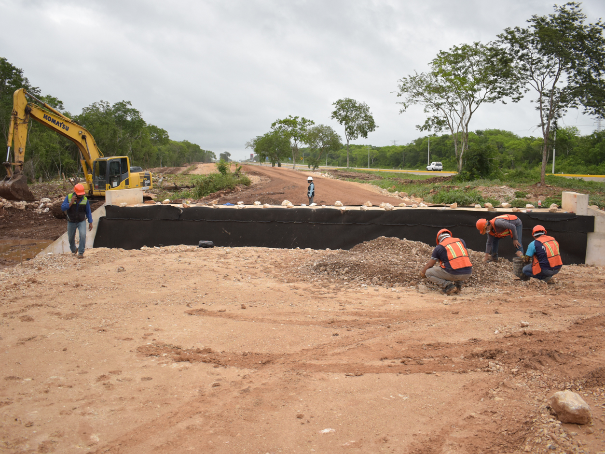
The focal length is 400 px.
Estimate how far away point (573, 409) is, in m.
2.920
